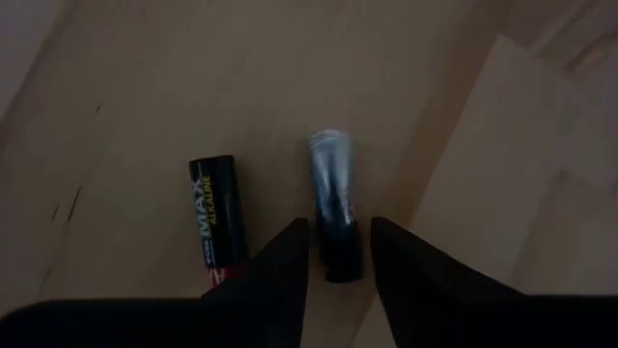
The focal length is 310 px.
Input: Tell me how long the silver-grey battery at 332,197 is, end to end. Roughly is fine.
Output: 5 cm
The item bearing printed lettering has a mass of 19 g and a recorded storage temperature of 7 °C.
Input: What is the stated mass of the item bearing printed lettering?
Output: 19 g
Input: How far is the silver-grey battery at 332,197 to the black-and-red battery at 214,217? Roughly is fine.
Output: 4 cm
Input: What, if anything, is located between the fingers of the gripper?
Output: A silvery cylindrical battery with a dark lower end is between the gripper's fingers.
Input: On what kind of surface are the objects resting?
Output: A flat, brownish surface resembling wood
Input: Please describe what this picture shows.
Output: In a dimly lit scene, two cylindrical batteries lie on a brownish surface, with the dark fingers of a gripper reaching in from the bottom edge.
